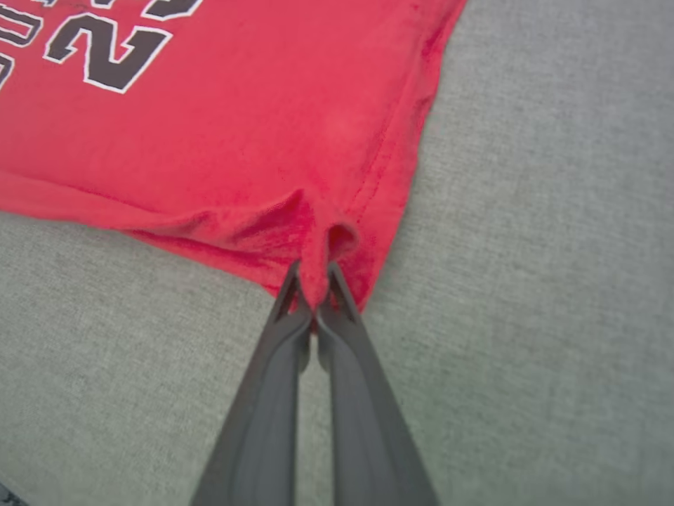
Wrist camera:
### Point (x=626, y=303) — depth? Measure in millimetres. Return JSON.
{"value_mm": 127}

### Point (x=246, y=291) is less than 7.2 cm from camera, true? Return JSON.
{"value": false}

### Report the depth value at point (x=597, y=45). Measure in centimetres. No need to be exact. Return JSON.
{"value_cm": 16}

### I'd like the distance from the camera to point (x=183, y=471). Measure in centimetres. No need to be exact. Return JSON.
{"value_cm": 12}

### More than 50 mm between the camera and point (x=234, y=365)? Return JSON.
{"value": true}

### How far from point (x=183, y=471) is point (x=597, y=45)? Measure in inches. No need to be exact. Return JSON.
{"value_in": 10}

